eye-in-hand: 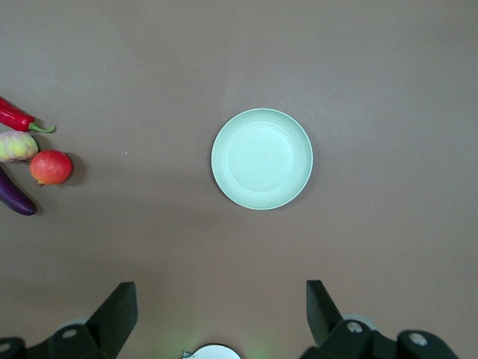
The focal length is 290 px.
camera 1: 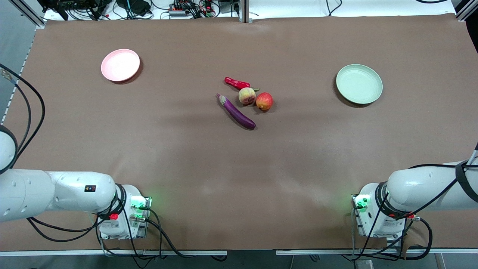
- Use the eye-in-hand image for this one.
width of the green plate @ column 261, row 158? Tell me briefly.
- Best guess: 22.6 cm.
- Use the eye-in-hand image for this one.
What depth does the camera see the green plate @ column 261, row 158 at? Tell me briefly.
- It's roughly 65.4 cm from the lens.
